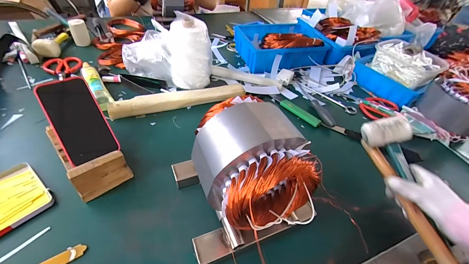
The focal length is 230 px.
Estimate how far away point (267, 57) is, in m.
0.736
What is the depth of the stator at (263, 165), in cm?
31.5
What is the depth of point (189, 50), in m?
0.548
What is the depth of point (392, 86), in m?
0.618
